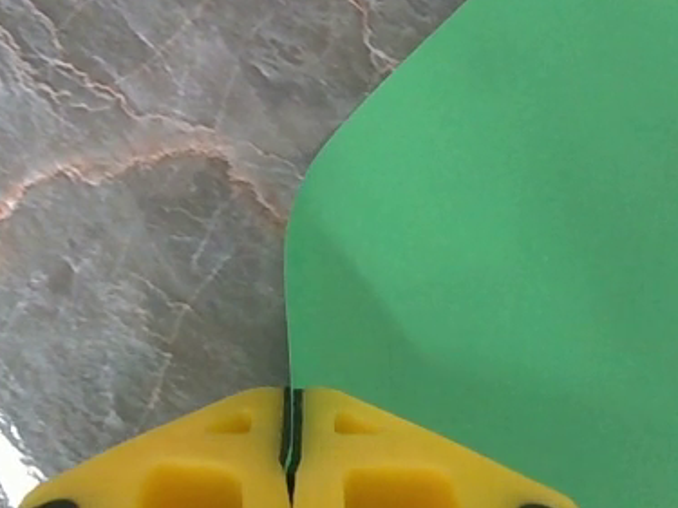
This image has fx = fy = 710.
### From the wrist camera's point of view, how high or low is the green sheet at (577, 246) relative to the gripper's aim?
7 millimeters up

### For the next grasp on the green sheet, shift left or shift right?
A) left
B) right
B)

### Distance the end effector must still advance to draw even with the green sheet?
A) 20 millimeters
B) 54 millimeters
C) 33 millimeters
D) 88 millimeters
C)

